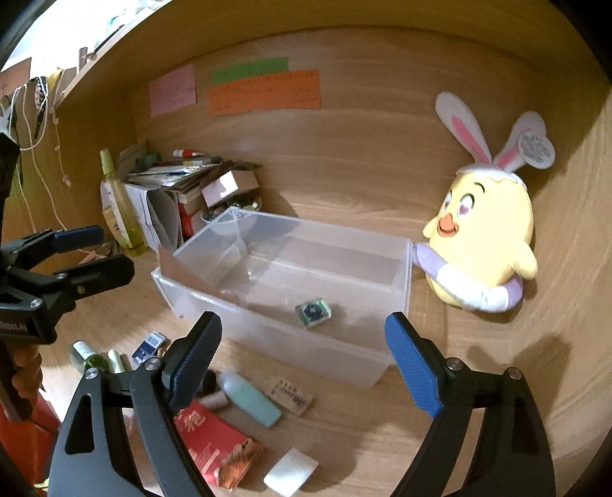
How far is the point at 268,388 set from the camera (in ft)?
0.67

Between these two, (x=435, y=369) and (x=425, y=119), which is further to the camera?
(x=425, y=119)

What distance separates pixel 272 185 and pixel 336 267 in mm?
191

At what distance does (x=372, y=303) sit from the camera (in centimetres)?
28.4

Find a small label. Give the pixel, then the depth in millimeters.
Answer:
[292,393], 189 millimeters

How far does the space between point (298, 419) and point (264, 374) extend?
0.06 metres

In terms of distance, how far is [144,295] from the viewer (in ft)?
1.00

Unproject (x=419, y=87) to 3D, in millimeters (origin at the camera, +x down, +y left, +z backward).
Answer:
(-228, -161, -233)

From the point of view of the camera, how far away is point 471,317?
245mm

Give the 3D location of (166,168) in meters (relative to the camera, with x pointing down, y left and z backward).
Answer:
(-0.154, 0.242, -0.352)

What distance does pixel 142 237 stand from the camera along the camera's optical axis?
394 millimetres

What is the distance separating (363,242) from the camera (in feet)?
0.94

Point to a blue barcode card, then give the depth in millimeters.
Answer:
(151, 341), 232 millimeters

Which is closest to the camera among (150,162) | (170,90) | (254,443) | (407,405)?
(254,443)

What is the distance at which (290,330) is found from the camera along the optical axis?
0.571 ft

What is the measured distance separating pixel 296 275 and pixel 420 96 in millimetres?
313

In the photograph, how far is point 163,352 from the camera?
0.23 m

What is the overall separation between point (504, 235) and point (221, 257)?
359 mm

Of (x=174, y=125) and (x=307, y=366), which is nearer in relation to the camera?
(x=307, y=366)

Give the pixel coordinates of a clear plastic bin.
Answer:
[397, 268]

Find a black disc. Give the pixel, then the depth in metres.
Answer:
[313,312], 0.259 metres

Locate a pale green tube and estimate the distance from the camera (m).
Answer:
(253,397), 0.184 m
